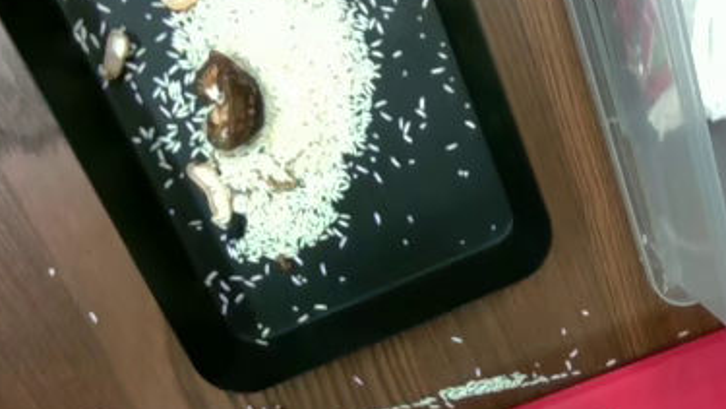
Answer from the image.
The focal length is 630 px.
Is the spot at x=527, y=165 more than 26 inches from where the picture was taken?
No
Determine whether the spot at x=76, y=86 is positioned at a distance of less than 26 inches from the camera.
Yes
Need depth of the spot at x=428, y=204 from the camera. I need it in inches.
Approximately 13.3 inches
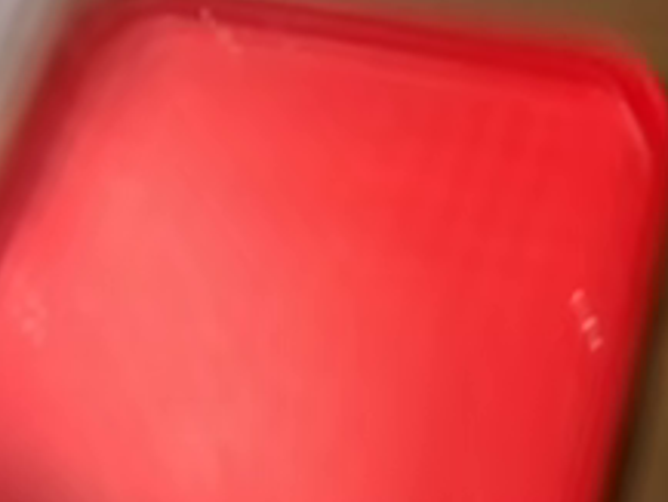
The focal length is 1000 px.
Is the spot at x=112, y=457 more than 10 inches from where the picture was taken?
Yes
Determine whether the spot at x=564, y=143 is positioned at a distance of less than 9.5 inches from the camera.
No
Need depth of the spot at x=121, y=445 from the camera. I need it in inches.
Approximately 17.2 inches
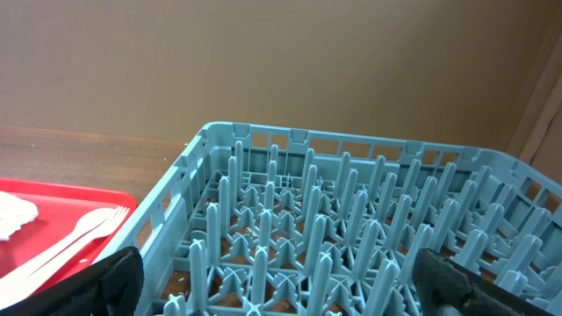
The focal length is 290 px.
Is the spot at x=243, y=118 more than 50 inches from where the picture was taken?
No
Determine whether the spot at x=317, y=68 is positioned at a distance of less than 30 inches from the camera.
Yes
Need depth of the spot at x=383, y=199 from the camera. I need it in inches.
Approximately 15.9 inches
